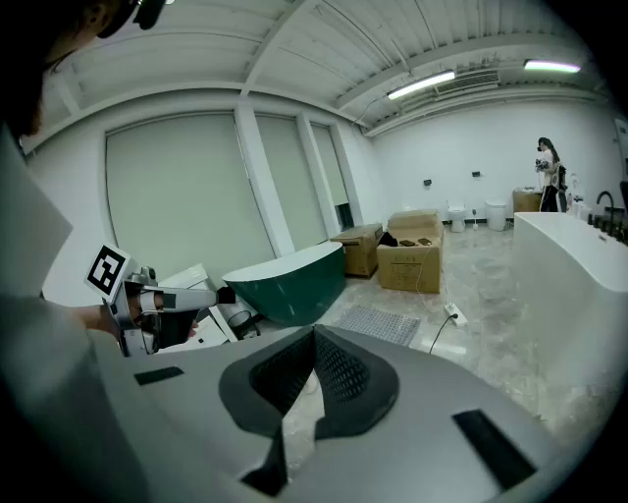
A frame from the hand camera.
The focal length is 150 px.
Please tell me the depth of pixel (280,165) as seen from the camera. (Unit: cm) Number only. 181.4
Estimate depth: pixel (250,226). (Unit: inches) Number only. 64.0
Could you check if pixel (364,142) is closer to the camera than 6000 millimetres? yes
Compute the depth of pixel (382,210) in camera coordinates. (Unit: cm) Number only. 336.6
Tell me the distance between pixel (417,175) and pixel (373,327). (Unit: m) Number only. 3.536
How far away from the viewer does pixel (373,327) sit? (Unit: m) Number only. 1.028
